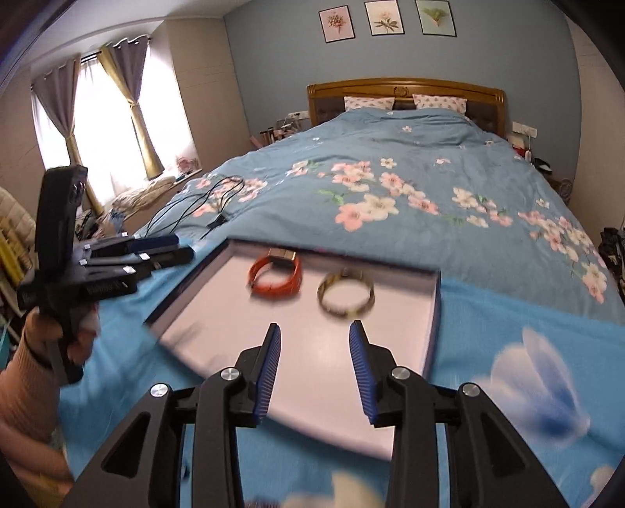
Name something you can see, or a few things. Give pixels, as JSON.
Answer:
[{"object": "band", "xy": [275, 273]}, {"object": "bangle", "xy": [345, 293]}]

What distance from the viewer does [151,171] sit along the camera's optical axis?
1.917 m

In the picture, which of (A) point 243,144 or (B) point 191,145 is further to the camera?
(A) point 243,144

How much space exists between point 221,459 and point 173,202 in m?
1.146

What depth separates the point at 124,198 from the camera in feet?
5.275

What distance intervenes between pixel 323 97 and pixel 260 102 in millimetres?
850

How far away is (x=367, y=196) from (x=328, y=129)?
1.187m

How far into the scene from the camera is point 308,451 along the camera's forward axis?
148 mm

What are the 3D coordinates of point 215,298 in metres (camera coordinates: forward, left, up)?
(0.295, 0.129, -0.036)

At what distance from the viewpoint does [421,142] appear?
42.62 inches

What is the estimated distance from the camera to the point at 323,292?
269mm

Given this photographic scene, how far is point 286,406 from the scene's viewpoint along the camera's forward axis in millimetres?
181

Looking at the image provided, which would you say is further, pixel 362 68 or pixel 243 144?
pixel 243 144

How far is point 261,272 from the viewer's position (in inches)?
12.50

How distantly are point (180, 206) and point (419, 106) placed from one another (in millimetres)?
1787

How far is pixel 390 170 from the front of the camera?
0.718 m

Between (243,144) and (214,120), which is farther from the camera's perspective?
(243,144)

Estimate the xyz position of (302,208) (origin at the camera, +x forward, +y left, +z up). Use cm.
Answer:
(53.6, 2.5, 14.2)
